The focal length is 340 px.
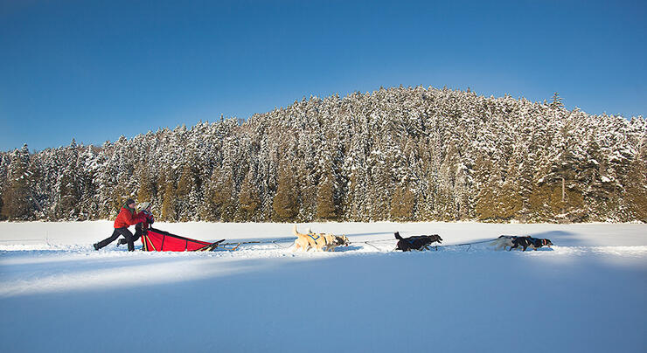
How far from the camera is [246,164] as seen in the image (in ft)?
146

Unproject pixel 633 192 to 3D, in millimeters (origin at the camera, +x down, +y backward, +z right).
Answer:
(1335, -28000, 25584)

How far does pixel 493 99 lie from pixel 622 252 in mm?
50108

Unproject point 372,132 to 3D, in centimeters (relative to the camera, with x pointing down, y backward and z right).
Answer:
(-636, -4888, 712)

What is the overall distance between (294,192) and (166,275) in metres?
34.7

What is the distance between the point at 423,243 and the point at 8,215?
60.7m

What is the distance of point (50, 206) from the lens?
166 ft

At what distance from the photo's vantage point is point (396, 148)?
4250cm

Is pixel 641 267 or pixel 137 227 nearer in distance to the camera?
pixel 641 267

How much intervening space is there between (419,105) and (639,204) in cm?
3599

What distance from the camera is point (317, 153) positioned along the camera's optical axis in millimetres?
44094

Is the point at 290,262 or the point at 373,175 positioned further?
the point at 373,175

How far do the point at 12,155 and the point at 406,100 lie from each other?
67.4 m

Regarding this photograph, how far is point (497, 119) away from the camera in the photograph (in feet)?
142

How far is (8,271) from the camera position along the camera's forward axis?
552 cm

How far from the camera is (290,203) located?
39.5 metres

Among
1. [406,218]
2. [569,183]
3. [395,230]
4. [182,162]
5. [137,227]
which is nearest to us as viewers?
[137,227]

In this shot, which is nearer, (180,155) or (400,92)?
(180,155)

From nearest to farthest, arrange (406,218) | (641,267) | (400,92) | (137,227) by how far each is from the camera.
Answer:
1. (641,267)
2. (137,227)
3. (406,218)
4. (400,92)

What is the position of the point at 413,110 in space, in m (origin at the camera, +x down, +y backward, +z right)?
(-10.73, -55.16, 14.71)

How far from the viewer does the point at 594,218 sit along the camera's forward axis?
29500mm

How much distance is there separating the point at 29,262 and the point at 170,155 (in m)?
43.7

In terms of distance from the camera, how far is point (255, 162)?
44938mm
